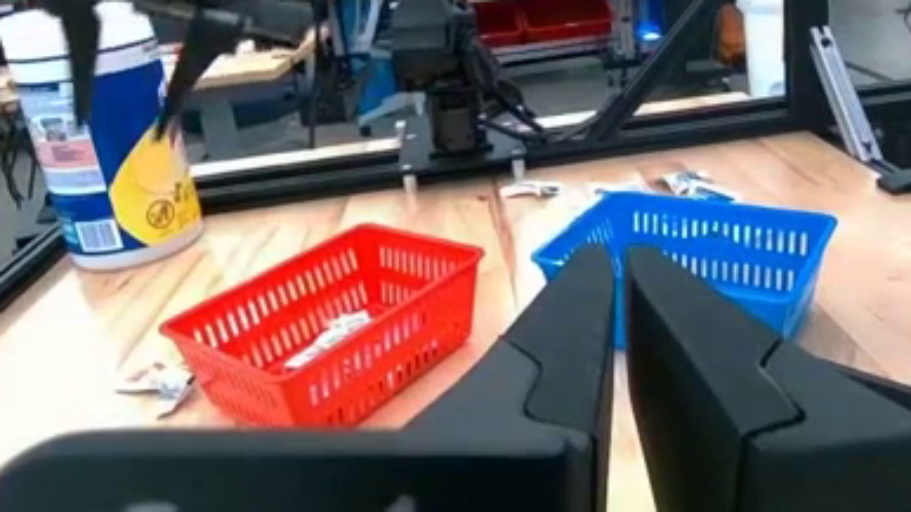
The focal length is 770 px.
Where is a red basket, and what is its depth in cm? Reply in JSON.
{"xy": [400, 274], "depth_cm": 50.3}
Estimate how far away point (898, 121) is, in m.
0.768
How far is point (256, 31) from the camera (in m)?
0.453
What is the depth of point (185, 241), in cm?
67.4
